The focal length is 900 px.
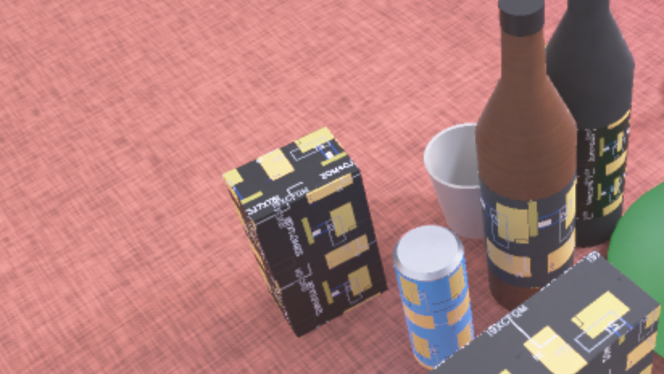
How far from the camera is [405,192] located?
891mm

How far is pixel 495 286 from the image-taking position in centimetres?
76.4

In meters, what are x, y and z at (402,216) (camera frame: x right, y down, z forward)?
(0.068, 0.029, 0.870)

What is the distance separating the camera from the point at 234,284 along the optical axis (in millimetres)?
852

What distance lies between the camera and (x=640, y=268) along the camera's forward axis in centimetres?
76.1

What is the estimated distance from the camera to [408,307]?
0.689 m

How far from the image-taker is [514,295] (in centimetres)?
75.0

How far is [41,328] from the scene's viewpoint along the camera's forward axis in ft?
2.820

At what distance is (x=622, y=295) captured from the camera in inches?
20.43

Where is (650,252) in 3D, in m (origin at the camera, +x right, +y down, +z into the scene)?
(0.283, 0.058, 0.773)

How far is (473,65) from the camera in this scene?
3.297ft
